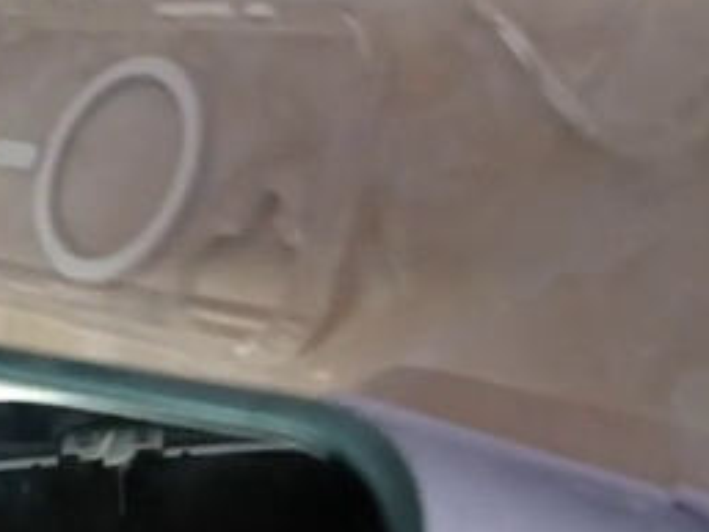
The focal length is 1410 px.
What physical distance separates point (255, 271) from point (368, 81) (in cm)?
4.6

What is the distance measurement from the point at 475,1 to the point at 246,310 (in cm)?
7.8

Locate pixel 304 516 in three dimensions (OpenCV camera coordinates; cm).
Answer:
(-0.4, 2.3, 12.5)

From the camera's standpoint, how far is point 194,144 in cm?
31.3

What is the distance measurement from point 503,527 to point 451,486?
0.01m

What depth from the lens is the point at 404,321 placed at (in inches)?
10.42

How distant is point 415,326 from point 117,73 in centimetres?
11.8

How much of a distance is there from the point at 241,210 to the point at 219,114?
0.03 meters

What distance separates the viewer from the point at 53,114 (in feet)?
1.15

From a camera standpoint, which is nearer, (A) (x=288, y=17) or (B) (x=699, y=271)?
(B) (x=699, y=271)

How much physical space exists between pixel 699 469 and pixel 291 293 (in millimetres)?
97

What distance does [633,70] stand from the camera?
248 mm

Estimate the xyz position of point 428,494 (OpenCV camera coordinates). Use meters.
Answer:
(0.013, 0.041, 0.250)

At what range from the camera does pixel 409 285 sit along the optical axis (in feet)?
0.87

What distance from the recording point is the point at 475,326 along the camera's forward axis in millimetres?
254

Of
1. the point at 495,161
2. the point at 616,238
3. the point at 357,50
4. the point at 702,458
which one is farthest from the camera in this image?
the point at 357,50

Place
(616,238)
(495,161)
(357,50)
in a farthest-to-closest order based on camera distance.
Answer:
(357,50) > (495,161) > (616,238)

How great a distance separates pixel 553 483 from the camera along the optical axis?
23.6 cm

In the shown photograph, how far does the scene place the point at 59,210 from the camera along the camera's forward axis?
33.7 centimetres

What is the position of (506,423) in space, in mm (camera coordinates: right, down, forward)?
(27, 28, 245)

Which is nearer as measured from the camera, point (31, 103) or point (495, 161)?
point (495, 161)

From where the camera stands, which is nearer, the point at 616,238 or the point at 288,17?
the point at 616,238

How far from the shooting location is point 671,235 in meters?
0.23
